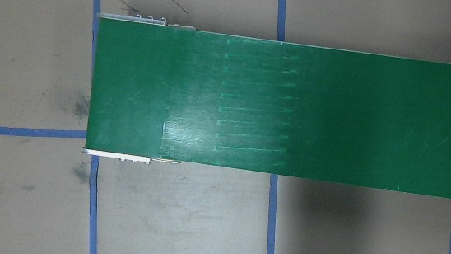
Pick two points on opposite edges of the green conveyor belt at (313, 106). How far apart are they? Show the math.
Real size ~ 14.7 cm
Endpoints: (304, 177), (322, 47)
Size in pixels = sqrt((322 - 304)**2 + (177 - 47)**2) = 131 px
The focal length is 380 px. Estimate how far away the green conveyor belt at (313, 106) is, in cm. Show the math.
Depth = focal length * real size / size in pixels = 380 * 14.7 / 131 = 42.6 cm
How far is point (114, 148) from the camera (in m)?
0.433
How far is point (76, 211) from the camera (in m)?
0.515
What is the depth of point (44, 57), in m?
0.504
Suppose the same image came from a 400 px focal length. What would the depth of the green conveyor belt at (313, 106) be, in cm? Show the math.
Depth = focal length * real size / size in pixels = 400 * 14.7 / 131 = 44.9 cm
